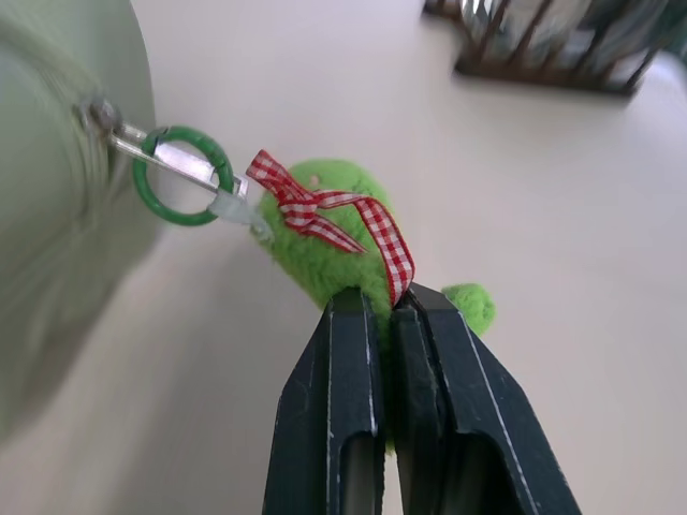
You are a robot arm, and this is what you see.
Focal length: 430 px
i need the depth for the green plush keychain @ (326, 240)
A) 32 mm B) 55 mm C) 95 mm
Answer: C)
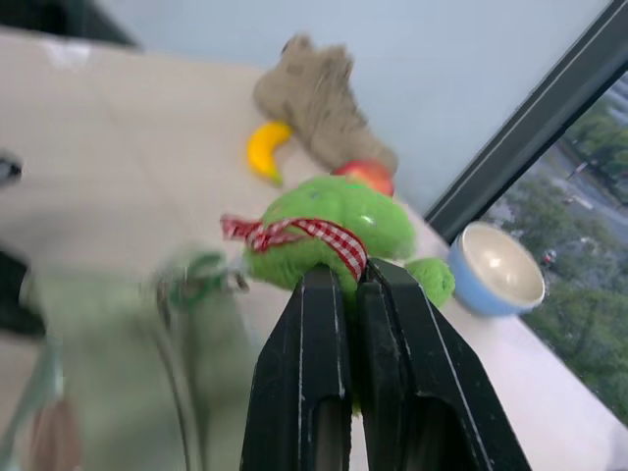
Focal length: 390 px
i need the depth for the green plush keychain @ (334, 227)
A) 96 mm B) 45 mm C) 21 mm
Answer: A)
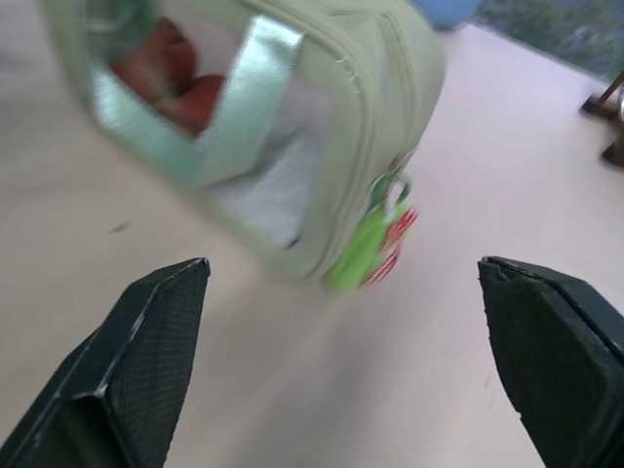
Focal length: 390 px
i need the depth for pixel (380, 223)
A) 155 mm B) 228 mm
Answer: B)
